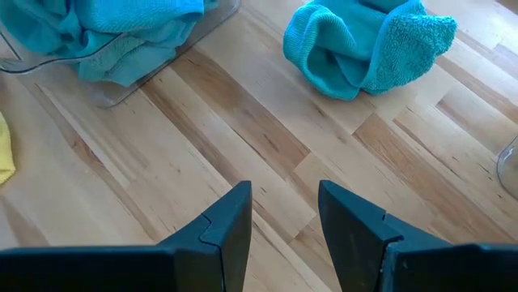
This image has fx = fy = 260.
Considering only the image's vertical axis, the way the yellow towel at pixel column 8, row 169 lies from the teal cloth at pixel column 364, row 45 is down.
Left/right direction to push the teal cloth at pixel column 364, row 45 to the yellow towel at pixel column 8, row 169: left.
